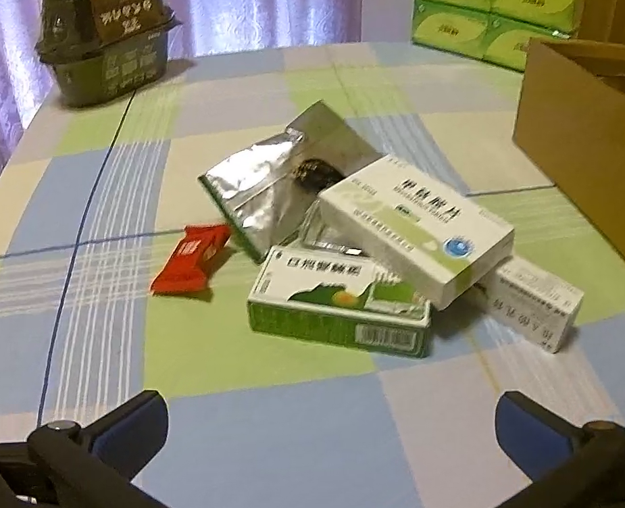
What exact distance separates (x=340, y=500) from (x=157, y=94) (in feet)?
1.888

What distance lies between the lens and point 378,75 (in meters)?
0.681

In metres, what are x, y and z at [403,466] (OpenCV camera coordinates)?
(0.049, 0.116, 0.256)

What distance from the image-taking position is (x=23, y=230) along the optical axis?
1.407 ft

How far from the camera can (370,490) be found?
246 mm

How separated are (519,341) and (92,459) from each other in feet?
0.991

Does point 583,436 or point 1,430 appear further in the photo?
point 1,430

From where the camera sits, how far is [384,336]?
30.8cm

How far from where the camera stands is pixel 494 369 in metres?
0.305

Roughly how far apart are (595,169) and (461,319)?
0.665 ft

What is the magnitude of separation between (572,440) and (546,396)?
0.221 meters

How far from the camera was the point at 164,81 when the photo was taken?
2.240 ft

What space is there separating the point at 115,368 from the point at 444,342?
0.220m

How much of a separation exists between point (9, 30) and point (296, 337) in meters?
1.532

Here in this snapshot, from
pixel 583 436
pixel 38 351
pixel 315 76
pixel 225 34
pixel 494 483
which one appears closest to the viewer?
pixel 583 436

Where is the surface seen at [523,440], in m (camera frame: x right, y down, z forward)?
(0.053, 0.047, 0.113)

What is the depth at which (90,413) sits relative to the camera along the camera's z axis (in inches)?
11.21

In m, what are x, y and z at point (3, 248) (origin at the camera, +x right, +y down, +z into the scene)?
(-0.289, -0.007, 0.409)

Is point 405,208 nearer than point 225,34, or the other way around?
point 405,208

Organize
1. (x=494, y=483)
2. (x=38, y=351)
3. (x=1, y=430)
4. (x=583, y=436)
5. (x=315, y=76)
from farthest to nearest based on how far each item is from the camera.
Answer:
(x=315, y=76), (x=38, y=351), (x=1, y=430), (x=494, y=483), (x=583, y=436)

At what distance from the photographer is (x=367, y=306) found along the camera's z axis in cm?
30.8

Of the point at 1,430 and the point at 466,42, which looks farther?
the point at 466,42

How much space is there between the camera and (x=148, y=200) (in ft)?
1.498
